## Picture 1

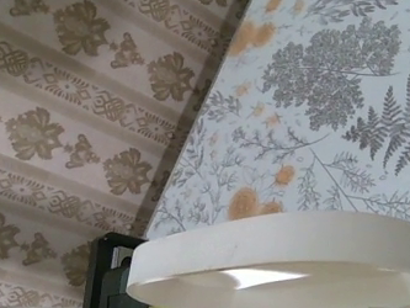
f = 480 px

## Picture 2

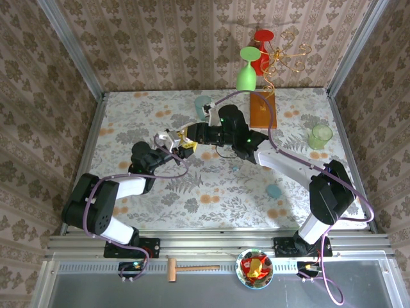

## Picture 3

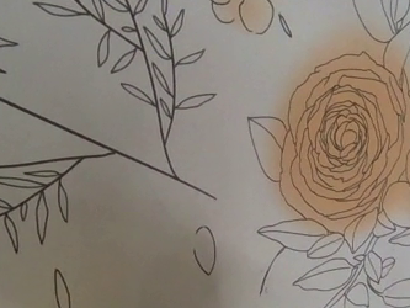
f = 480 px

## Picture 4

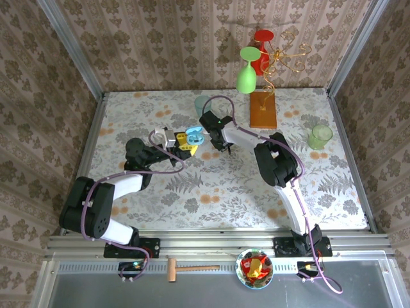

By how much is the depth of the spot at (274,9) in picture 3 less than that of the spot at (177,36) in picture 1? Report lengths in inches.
21.6 in
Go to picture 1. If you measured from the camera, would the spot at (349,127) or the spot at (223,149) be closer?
The spot at (349,127)
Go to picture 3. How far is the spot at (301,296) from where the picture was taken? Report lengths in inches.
4.5 in
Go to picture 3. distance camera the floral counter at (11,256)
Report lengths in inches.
3.2 in
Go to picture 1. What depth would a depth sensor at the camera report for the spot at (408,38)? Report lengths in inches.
15.8 in
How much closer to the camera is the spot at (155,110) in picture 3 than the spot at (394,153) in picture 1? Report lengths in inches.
11.0 in
